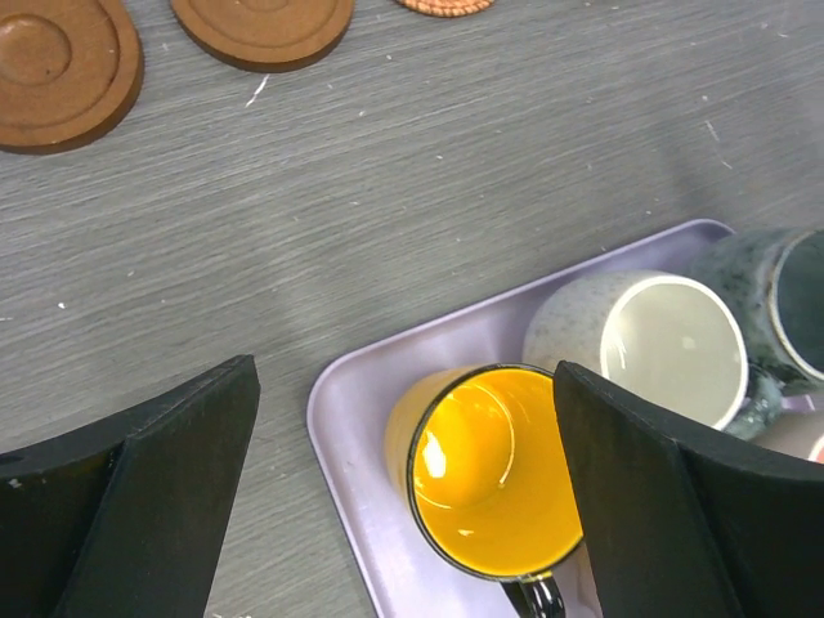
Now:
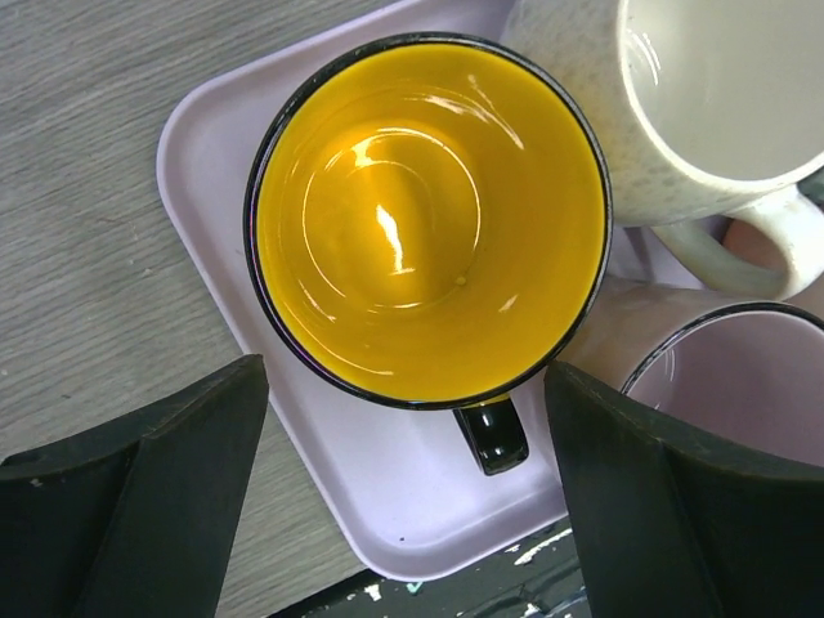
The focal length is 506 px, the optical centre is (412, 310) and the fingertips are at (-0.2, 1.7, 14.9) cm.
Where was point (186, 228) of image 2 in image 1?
[318, 446]
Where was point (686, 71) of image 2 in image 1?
[641, 362]
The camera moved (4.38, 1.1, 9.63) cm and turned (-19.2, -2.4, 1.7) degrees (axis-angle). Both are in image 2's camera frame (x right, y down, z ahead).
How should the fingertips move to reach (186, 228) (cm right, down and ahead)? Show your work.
In image 1: (318, 446)
Lens distortion: small
Without the rotation = (318, 446) rotated by (19.2, 2.4, -1.7) degrees = (344, 275)
Disparity in x = 344 - 186 = 158 px
Pixels from centre = 344 - 412 = -68 px
Depth = (focal length · move right - pixels from centre · move ahead) / disparity = (506 · 4.38 - (-68) · 9.63) / 158 = (2216.28 - (-654.84)) / 158 = 2871.12 / 158 = 18.2 cm
Right of the camera = (x - centre x) · depth / focal length = (186 - 412) · 18.2 / 506 = -8.1 cm
Down from the camera = (y - centre y) · depth / focal length = (228 - 310) · 18.2 / 506 = -2.9 cm
From the fingertips = (right, down, depth) - fingertips = (-8.1, -2.9, 18.2) - (-0.2, 1.7, 14.9) = (-7.9, -4.6, 3.3) cm
Is that point where the fingertips would close? no
